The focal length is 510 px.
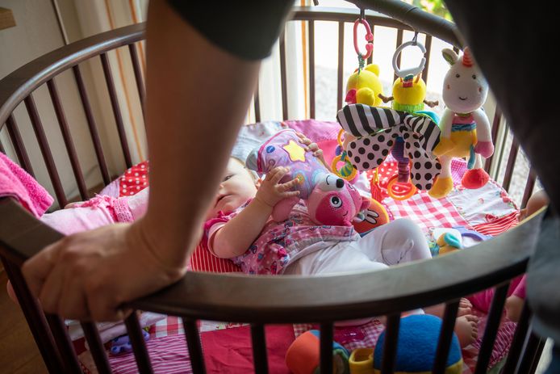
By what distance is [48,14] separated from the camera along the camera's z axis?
168 cm

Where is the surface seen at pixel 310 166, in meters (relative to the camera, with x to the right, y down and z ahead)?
(0.07, -0.05, 1.22)

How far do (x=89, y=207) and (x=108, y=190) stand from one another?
0.23 m

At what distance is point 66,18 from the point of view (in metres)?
1.76

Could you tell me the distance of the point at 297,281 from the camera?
20.1 inches

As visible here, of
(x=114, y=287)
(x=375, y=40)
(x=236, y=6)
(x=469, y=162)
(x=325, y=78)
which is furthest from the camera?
(x=325, y=78)

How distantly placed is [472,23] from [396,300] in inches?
10.0

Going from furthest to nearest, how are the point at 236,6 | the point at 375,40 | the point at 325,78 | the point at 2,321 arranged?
the point at 325,78
the point at 375,40
the point at 2,321
the point at 236,6

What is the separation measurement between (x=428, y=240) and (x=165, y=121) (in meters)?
0.91

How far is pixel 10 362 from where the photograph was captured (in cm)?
135

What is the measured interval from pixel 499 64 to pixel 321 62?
2.05 meters

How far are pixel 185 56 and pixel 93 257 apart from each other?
22 centimetres

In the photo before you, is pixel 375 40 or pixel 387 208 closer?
pixel 387 208

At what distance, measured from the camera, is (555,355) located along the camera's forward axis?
1.33ft

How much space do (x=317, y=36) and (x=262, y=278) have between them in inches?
69.9

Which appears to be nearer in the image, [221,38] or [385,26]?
[221,38]

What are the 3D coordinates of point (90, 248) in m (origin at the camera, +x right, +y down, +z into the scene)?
(-0.18, 0.06, 0.49)

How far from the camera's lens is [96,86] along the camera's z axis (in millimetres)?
1912

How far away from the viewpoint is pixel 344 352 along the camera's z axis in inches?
35.1

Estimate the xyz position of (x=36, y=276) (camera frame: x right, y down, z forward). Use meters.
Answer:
(-0.25, 0.09, 0.51)

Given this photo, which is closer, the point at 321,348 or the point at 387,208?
the point at 321,348

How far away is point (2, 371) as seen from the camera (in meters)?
1.33

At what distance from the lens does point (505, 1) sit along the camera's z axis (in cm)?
39
